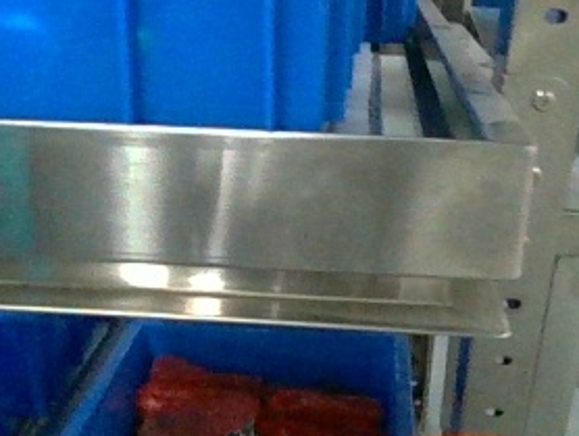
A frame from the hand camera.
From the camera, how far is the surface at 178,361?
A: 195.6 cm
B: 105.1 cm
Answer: B
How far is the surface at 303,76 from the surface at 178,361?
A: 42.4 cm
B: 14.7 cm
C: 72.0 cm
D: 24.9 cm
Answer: C
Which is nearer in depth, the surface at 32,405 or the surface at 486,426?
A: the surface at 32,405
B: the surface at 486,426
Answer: B
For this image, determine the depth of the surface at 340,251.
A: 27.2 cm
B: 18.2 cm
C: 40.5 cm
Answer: C
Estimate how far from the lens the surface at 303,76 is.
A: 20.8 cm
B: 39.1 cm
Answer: B
